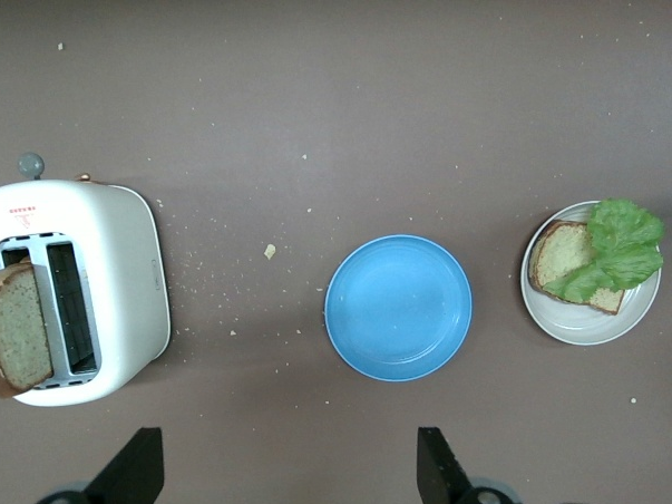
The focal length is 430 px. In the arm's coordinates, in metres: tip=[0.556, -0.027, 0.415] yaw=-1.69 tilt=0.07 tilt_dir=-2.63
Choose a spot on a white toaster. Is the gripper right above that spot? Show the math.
White toaster: pixel (93, 280)
Spot straight below the gripper: (298, 273)
Gap right in the image ≈ -0.196 m
Gap up in the image ≈ 0.024 m
Image right, in the arm's axes = (cos(yaw), sin(yaw)) = (cos(-1.69), sin(-1.69)) = (-0.119, -0.993)
Image up, in the arm's axes = (-sin(yaw), cos(yaw)) = (0.993, -0.119)
Move = gap right × image right + gap up × image up = -0.196 × (-0.119, -0.993) + 0.024 × (0.993, -0.119) = (0.047, 0.192) m
Goal = tip + move = (0.556, -0.027) + (0.047, 0.192) = (0.603, 0.165) m
Distance to move = √(0.047² + 0.192²) = 0.198 m
Lined up (within 0.02 m)? 0.198 ≥ 0.02, so no
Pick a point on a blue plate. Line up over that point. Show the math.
Blue plate: pixel (398, 307)
Spot straight below the gripper: (298, 273)
Gap right in the image ≈ 0.136 m
Gap up in the image ≈ -0.049 m
Image right, in the arm's axes = (cos(yaw), sin(yaw)) = (cos(-1.69), sin(-1.69)) = (-0.119, -0.993)
Image up, in the arm's axes = (-sin(yaw), cos(yaw)) = (0.993, -0.119)
Move = gap right × image right + gap up × image up = 0.136 × (-0.119, -0.993) + (-0.049) × (0.993, -0.119) = (-0.065, -0.129) m
Goal = tip + move = (0.556, -0.027) + (-0.065, -0.129) = (0.491, -0.156) m
Distance to move = √((-0.065)² + (-0.129)²) = 0.144 m
Lined up before moving (within 0.02 m)? 0.144 ≥ 0.02, so no
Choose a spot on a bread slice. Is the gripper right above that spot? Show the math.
Bread slice: pixel (9, 340)
Spot straight below the gripper: (298, 273)
Gap right in the image ≈ -0.246 m
Gap up in the image ≈ -0.018 m
Image right, in the arm's axes = (cos(yaw), sin(yaw)) = (cos(-1.69), sin(-1.69)) = (-0.119, -0.993)
Image up, in the arm's axes = (-sin(yaw), cos(yaw)) = (0.993, -0.119)
Move = gap right × image right + gap up × image up = -0.246 × (-0.119, -0.993) + (-0.018) × (0.993, -0.119) = (0.011, 0.246) m
Goal = tip + move = (0.556, -0.027) + (0.011, 0.246) = (0.567, 0.219) m
Distance to move = √(0.011² + 0.246²) = 0.246 m
Lined up (within 0.02 m)? 0.246 ≥ 0.02, so no
